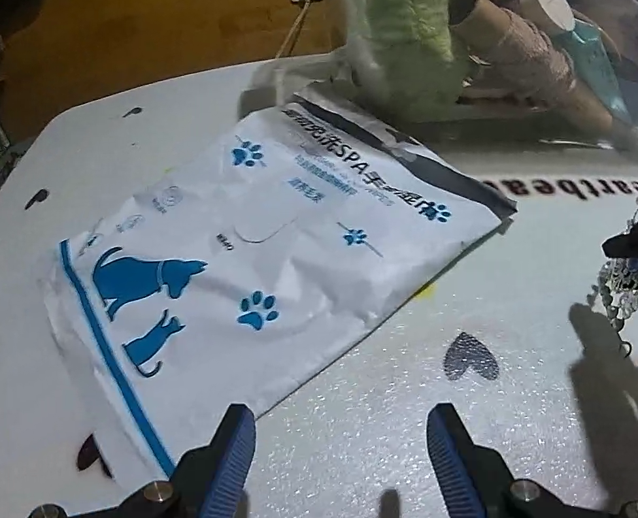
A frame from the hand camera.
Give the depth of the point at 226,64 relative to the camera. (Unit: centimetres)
102.2cm
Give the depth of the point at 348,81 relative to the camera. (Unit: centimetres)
31.4cm
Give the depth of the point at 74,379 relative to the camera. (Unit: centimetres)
18.7cm
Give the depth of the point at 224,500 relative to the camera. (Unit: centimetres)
7.9cm
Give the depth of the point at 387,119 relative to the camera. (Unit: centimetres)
31.2cm
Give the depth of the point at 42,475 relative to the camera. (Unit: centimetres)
15.1cm
